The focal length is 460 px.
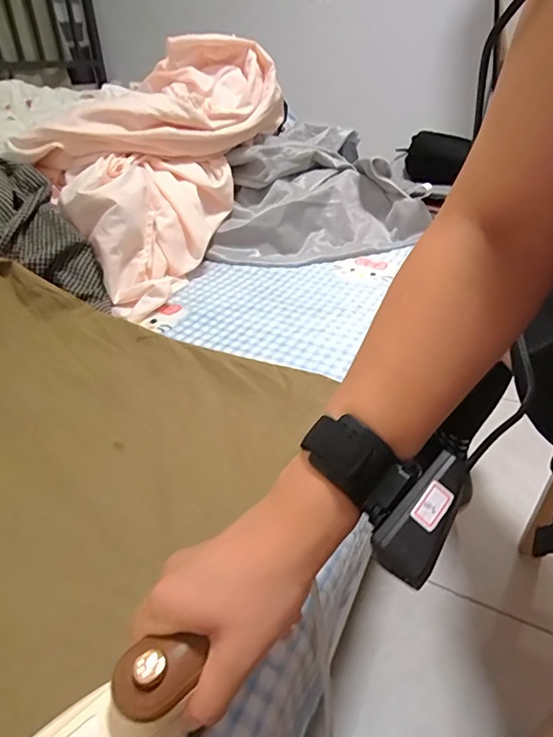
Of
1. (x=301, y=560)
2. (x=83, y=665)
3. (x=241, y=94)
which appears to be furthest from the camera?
(x=241, y=94)

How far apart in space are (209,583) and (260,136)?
33.28 inches

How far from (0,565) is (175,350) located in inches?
11.51

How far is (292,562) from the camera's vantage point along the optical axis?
9.77 inches

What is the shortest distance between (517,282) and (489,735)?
0.70m

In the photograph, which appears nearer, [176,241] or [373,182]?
[176,241]

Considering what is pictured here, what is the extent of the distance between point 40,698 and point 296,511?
0.641ft

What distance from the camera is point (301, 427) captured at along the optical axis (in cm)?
45.9

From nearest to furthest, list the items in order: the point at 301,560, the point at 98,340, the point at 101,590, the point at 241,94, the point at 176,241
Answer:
the point at 301,560
the point at 101,590
the point at 98,340
the point at 176,241
the point at 241,94

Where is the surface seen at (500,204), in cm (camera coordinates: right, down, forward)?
(12.9, -9.5, 25.6)

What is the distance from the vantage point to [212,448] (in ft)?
1.49

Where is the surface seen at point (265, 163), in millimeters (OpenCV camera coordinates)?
(-21, -386, 847)

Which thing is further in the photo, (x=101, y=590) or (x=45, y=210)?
(x=45, y=210)

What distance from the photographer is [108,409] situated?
49.8 cm

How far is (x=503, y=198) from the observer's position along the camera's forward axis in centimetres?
25.5

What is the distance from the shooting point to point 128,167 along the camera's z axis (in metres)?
0.75

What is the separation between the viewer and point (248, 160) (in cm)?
85.3

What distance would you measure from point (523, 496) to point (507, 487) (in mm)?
31

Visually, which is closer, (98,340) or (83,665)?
(83,665)

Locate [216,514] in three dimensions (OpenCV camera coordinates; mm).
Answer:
(-48, 118, 391)

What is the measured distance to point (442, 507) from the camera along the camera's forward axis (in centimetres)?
25.3

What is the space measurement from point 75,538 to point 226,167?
678 millimetres

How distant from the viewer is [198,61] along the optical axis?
2.875 ft
